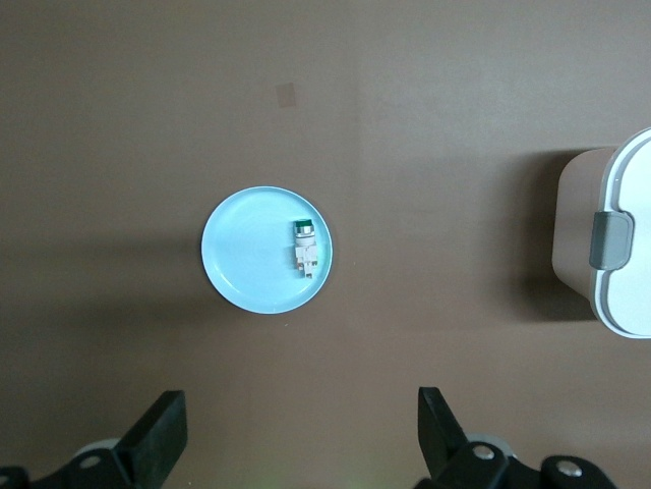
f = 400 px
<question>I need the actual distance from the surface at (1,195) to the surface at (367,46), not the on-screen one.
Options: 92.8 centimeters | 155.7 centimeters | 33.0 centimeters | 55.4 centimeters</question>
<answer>55.4 centimeters</answer>
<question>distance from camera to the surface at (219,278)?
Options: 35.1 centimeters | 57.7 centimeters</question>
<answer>57.7 centimeters</answer>
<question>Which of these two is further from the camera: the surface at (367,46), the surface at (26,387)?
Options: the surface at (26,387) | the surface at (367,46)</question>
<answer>the surface at (26,387)</answer>
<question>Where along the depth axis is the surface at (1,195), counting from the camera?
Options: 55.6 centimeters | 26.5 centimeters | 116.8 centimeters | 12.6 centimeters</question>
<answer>55.6 centimeters</answer>
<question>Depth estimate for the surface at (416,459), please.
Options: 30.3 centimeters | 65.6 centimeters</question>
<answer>65.6 centimeters</answer>
